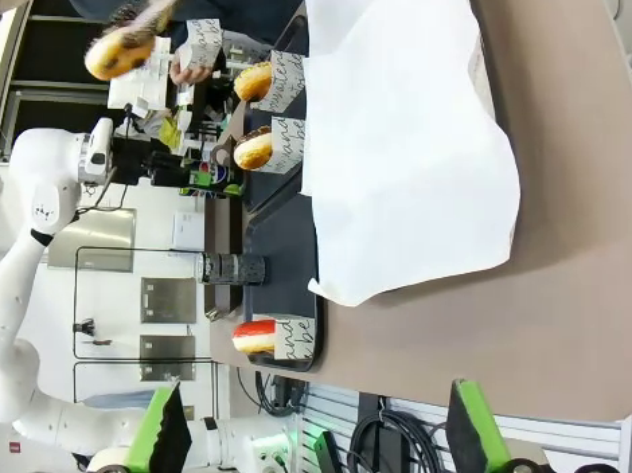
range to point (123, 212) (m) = 3.897
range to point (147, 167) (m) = 0.704
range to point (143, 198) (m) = 3.976
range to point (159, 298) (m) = 3.885
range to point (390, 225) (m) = 0.419
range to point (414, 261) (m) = 0.370
